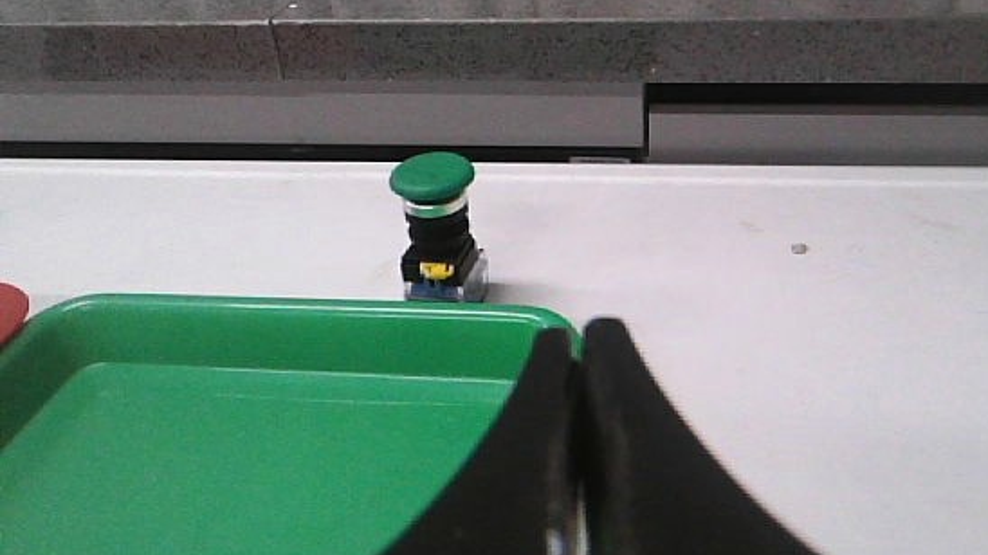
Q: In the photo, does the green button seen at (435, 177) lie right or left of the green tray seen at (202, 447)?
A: right
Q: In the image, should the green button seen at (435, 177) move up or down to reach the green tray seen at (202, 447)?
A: down
